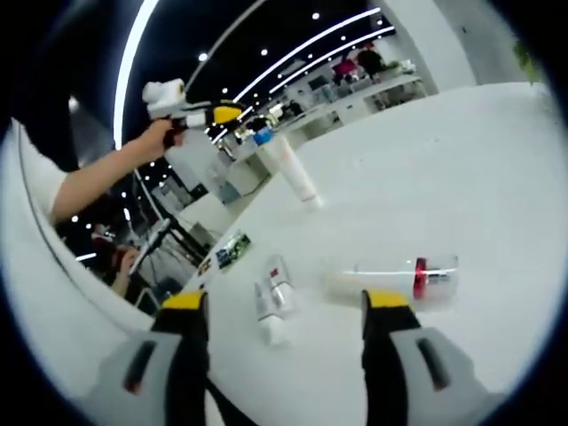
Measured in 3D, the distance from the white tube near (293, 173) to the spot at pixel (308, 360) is 334 mm.
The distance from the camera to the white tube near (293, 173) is 382 mm.
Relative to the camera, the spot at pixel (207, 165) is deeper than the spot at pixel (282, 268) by 4074 mm.
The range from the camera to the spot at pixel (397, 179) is 320 mm.
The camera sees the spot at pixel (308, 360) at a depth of 159 mm.
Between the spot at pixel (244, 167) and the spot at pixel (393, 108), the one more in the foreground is the spot at pixel (393, 108).
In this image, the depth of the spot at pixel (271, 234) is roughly 454 mm.
